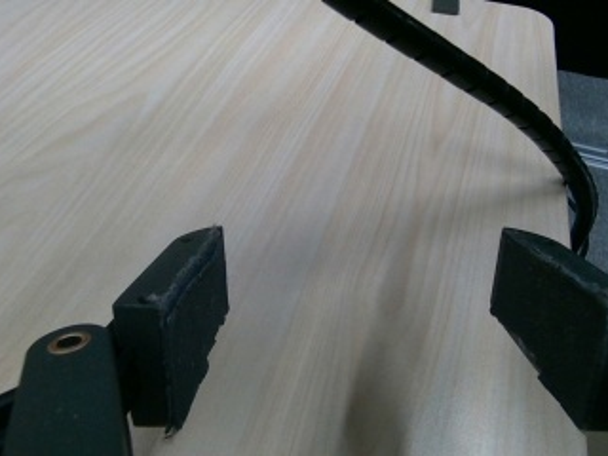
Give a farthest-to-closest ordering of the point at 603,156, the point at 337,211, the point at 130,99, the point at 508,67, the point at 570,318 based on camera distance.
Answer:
1. the point at 603,156
2. the point at 508,67
3. the point at 130,99
4. the point at 337,211
5. the point at 570,318

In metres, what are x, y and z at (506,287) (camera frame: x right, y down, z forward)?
(0.049, 0.014, 0.096)

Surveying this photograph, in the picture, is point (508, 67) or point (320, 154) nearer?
point (320, 154)

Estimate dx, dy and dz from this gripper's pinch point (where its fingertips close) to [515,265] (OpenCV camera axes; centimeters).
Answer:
(3.3, 0.1, -2.1)

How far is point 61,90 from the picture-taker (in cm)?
24.7

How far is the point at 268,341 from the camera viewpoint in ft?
0.497

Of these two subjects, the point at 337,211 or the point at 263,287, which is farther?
the point at 337,211

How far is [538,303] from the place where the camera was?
0.084m

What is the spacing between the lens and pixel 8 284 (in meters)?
0.167

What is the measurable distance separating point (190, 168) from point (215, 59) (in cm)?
10.0

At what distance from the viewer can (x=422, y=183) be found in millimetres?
201

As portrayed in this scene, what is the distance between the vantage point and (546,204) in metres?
0.192

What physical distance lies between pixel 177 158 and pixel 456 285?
14.6 centimetres

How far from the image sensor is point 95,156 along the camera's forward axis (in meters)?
0.211

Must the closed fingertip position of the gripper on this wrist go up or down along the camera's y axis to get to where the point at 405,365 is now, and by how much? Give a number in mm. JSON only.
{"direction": "down", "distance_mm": 42}

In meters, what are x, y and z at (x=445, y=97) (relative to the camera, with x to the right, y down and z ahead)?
(0.086, -0.079, 0.244)

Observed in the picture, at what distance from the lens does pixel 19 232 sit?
0.597 ft

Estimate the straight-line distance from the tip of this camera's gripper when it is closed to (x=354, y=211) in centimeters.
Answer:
7.8

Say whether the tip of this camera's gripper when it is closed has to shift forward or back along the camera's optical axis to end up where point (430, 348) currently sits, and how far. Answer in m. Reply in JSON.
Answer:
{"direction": "forward", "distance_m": 0.036}

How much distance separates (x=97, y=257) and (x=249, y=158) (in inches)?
3.28

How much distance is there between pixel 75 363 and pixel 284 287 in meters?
0.106

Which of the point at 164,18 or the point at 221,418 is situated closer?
the point at 221,418

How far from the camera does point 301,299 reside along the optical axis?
6.37 inches

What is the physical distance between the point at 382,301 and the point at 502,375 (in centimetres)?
5.0

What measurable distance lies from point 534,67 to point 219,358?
0.882 ft

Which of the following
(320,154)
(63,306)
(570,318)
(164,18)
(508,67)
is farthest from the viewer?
(164,18)

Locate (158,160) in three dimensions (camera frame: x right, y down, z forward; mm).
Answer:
(-72, -34, 210)
